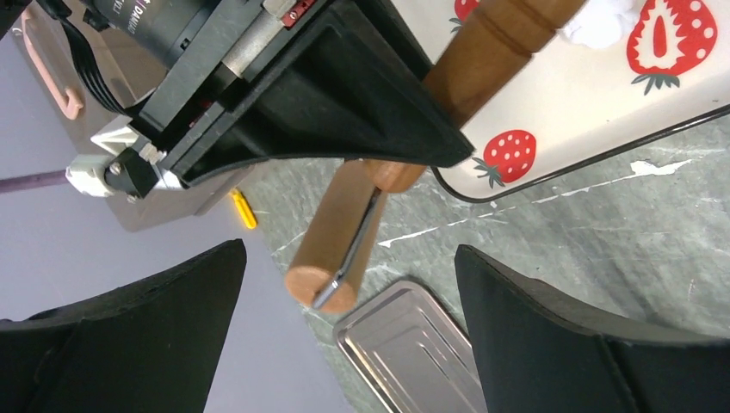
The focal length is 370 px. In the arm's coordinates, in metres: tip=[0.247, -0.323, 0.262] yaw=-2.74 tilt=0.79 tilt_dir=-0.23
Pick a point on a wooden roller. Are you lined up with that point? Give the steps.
Wooden roller: pixel (508, 29)
Going straight down, the gripper lands at: (537, 134)
Gap right in the image: about 0.035 m, ignoring height (the point only appears left of the landing spot because of the viewpoint)
Gap up in the image: about 0.082 m
Image right, in the arm's axes = (cos(yaw), sin(yaw)) = (cos(-2.74), sin(-2.74)) = (-0.920, -0.391)
Image up, in the arm's axes = (-sin(yaw), cos(yaw)) = (0.391, -0.920)
Move = gap right * image right + gap up * image up = 0.035 * (-0.920, -0.391) + 0.082 * (0.391, -0.920) = (0.000, -0.089) m
Goal = tip + move = (0.247, -0.323) + (0.000, -0.089) = (0.247, -0.412) m
Distance to move = sqrt(0.000^2 + (-0.089)^2) = 0.089 m
Lined up (within 0.02 m)? 0.089 >= 0.02, so no
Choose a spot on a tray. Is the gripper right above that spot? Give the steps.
Tray: pixel (404, 344)
Going straight down, the gripper lands at: (537, 134)
Gap right in the image: about -0.122 m
Gap up in the image: about -0.337 m
Image right, in the arm's axes = (cos(yaw), sin(yaw)) = (cos(-2.74), sin(-2.74)) = (-0.920, -0.391)
Image up, in the arm's axes = (-sin(yaw), cos(yaw)) = (0.391, -0.920)
Move = gap right * image right + gap up * image up = -0.122 * (-0.920, -0.391) + (-0.337) * (0.391, -0.920) = (-0.020, 0.358) m
Goal = tip + move = (0.247, -0.323) + (-0.020, 0.358) = (0.227, 0.035) m
Distance to move = sqrt((-0.020)^2 + 0.358^2) = 0.359 m
Lined up (within 0.02 m)? 0.359 >= 0.02, so no
